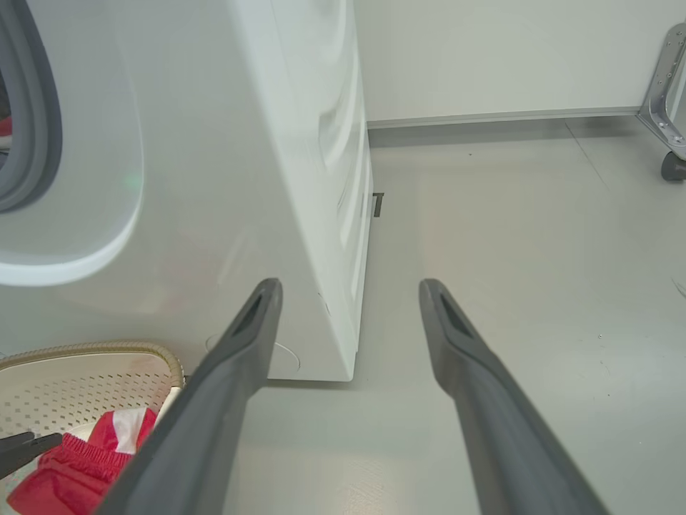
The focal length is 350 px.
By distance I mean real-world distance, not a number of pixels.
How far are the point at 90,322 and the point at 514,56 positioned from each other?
816 mm

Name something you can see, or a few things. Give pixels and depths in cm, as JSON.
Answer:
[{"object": "wheeled metal frame leg", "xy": [672, 144], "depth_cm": 64.8}, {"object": "white wall panel", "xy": [509, 58], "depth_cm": 69.4}, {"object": "washing machine", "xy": [223, 144], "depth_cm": 22.7}]

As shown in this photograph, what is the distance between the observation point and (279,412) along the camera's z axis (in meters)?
0.437

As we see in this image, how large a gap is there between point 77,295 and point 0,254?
9.0 cm

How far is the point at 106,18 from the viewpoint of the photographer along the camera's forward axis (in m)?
0.191

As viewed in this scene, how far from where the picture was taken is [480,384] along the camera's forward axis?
7.6 centimetres

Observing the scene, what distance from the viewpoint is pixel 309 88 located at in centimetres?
30.6

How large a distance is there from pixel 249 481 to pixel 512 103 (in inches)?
32.23

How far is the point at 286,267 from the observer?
29.9 centimetres

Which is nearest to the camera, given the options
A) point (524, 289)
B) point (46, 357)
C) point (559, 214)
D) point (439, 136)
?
point (46, 357)

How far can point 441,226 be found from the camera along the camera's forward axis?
669mm

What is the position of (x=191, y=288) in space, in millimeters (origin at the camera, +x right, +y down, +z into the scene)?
(-143, 29, 329)

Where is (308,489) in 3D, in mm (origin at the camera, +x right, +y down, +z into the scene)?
(-38, 252, 365)

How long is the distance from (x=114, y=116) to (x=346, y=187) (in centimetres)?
25.7

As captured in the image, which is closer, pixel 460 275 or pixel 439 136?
pixel 460 275

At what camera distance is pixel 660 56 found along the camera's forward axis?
2.141 feet

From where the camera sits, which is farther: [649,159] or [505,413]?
[649,159]

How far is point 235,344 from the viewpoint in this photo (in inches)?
3.33
